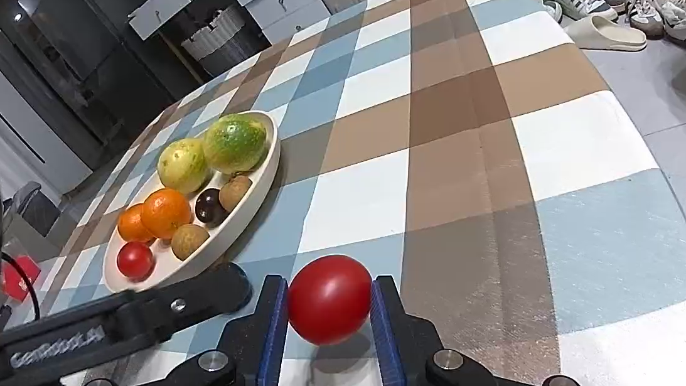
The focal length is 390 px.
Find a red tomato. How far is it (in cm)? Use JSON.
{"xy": [328, 294], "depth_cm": 12.1}
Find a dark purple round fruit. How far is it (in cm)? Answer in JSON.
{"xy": [209, 211], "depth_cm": 27.0}
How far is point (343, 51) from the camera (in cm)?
40.9
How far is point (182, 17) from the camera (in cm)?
210.9
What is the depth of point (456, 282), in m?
0.154
